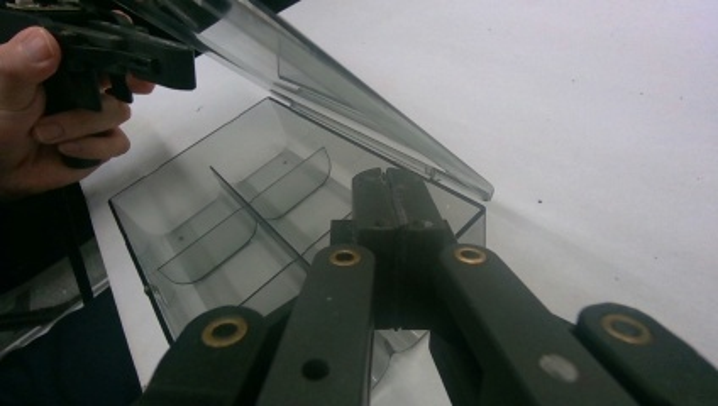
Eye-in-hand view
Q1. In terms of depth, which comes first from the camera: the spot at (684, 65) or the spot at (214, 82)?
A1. The spot at (684, 65)

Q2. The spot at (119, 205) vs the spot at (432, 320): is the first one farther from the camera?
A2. Yes

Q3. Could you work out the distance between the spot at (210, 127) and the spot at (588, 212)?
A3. ~30.7 cm

